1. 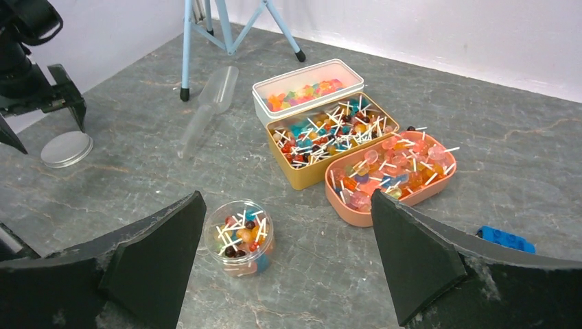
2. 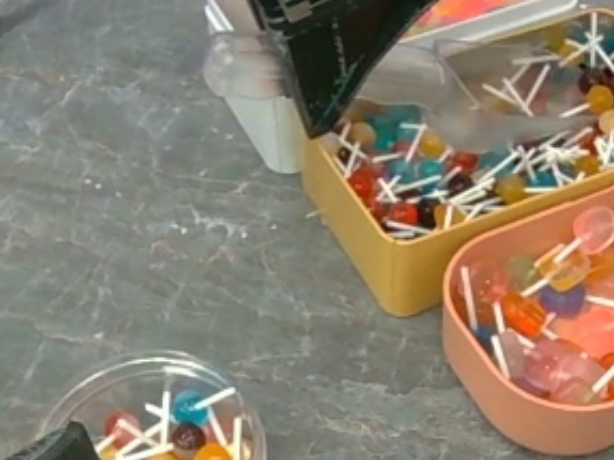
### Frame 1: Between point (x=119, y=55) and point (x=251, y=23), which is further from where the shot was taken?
Probably point (x=119, y=55).

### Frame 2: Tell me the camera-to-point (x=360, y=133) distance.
Its depth is about 19.3 inches.

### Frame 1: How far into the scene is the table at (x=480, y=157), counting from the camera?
Around 18.9 inches.

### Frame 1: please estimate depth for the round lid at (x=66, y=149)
Approximately 21.1 inches.

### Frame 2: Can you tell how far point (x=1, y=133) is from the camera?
It's roughly 21.6 inches from the lens.

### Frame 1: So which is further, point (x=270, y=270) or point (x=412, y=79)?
Point (x=412, y=79) is deeper.

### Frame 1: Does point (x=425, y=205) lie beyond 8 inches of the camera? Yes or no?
Yes.

